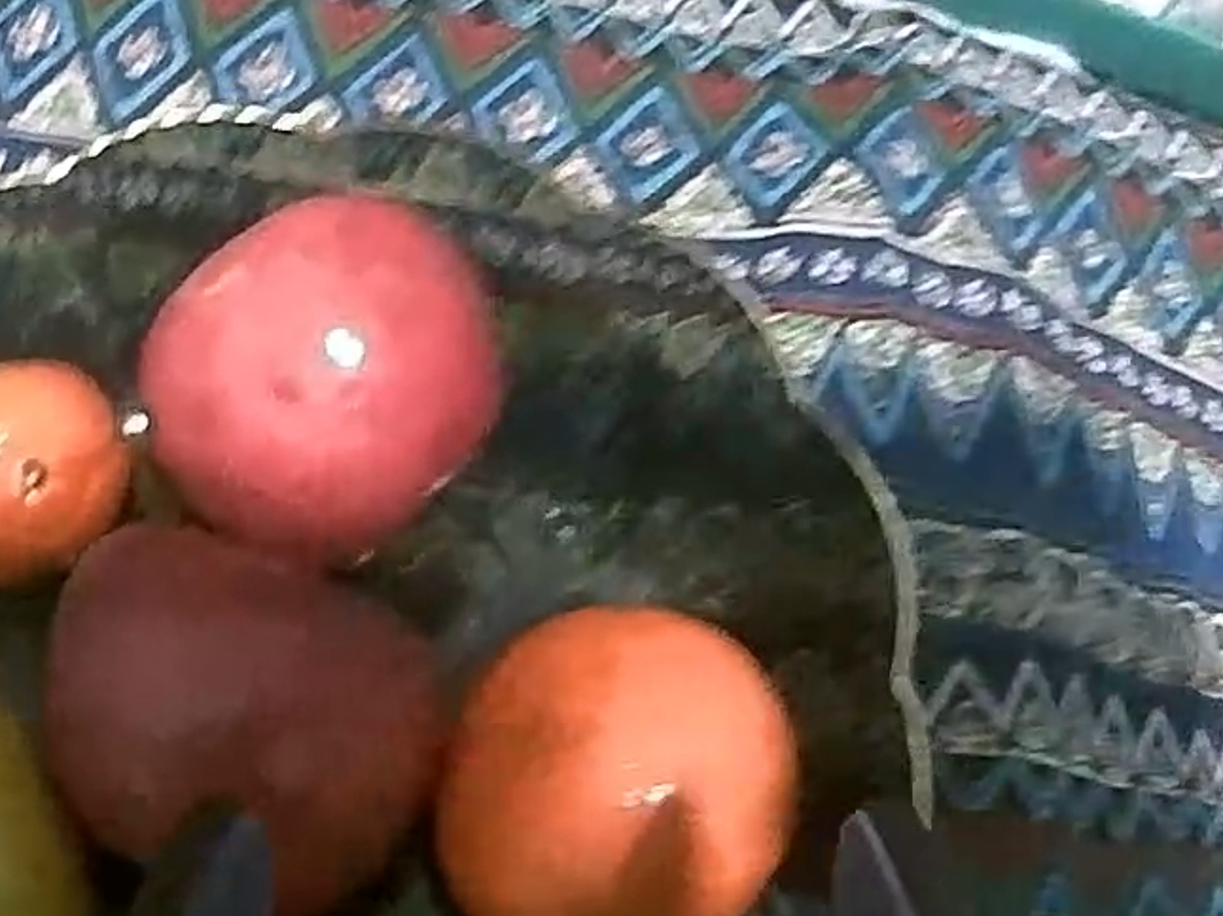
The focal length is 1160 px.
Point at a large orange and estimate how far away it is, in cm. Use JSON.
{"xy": [621, 763], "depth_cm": 18.0}
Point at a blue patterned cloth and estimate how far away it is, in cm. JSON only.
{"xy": [1074, 320], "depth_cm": 30.2}
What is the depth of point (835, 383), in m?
0.27
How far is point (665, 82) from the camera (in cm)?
31.6
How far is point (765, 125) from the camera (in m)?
0.31
